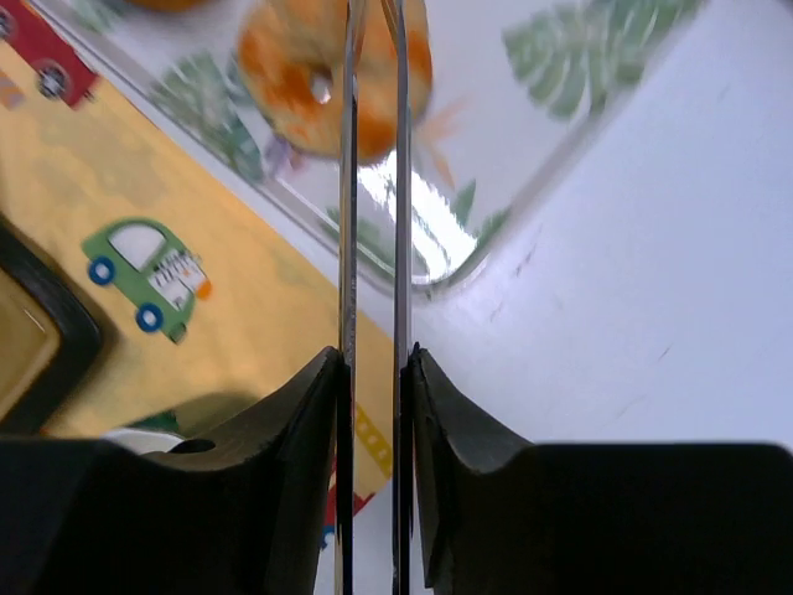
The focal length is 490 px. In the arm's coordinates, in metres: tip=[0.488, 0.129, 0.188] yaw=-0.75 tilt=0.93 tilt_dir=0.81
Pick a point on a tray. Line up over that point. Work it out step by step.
Tray: pixel (529, 71)
Where the gripper would land: (383, 341)
Offset right in the image ≈ 0.088 m
Offset up in the image ≈ 0.165 m
Image right, in the arm's axes = (cos(yaw), sin(yaw)) = (cos(-0.75), sin(-0.75)) = (0.732, -0.682)
Image up, in the arm's axes = (-sin(yaw), cos(yaw)) = (0.682, 0.732)
Move = offset right × image right + offset up × image up = 0.088 × (0.732, -0.682) + 0.165 × (0.682, 0.732) = (0.177, 0.061) m
Target = tip + move = (0.488, 0.129) + (0.177, 0.061) = (0.665, 0.190) m
Distance to move = √(0.177² + 0.061²) = 0.187 m
Lined up to begin with (within 0.02 m)? 0.187 ≥ 0.02, so no
